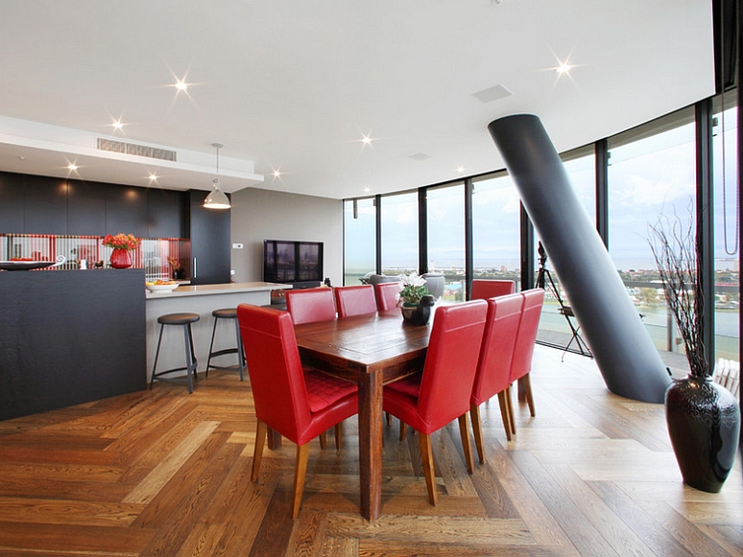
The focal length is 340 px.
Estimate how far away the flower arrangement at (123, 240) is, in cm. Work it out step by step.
Opposite edges: (102, 240), (140, 243)
Actual size ≈ 35.8 cm
Size in pixels = √((140 − 102)² + (243 − 240)²) = 38 px
Distance = focal length × actual size / size in pixels = 340 × 35.8 / 38 = 320.3 cm
